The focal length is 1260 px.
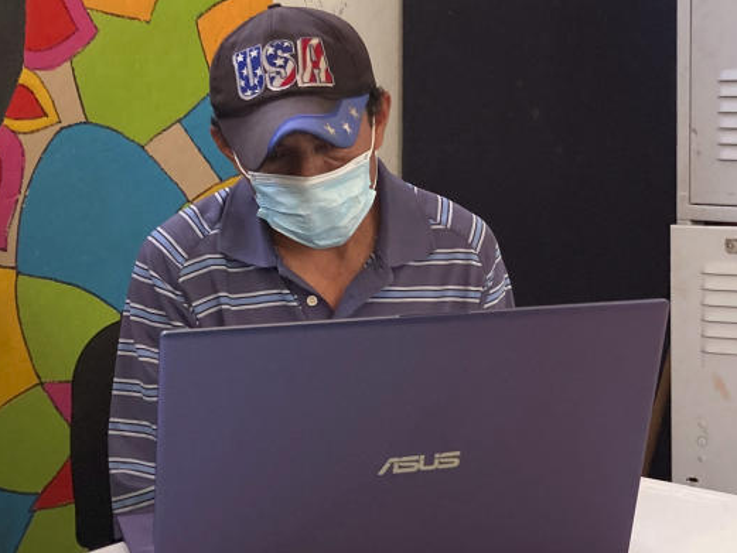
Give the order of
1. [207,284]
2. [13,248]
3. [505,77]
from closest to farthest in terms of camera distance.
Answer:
1. [207,284]
2. [13,248]
3. [505,77]

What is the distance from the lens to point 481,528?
1.11 m

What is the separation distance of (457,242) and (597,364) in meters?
0.71

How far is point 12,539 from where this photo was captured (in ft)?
7.56

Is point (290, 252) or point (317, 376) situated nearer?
point (317, 376)

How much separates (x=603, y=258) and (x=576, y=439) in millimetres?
1966

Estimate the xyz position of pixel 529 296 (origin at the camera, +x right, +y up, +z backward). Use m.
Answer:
(0.40, -0.05, -3.12)

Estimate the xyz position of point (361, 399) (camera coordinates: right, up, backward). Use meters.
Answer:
(-0.01, -0.10, -1.00)

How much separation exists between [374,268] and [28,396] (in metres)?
0.90

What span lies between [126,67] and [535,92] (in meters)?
1.06

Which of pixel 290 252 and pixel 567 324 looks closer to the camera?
pixel 567 324

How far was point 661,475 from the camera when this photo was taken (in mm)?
2942

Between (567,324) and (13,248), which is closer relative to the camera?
(567,324)

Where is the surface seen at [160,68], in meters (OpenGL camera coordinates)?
(-0.43, 0.43, -2.57)

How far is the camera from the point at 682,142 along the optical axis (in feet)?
8.84

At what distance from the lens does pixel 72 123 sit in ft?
7.80

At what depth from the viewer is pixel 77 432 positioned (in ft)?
5.52

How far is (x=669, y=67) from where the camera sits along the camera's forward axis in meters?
2.88

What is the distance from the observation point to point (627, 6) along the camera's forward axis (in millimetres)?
2927

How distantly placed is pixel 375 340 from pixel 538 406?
164 millimetres

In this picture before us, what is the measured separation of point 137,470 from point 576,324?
0.67 meters

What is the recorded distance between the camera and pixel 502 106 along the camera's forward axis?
10.2 feet

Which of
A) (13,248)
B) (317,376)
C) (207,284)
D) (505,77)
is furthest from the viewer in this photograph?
(505,77)
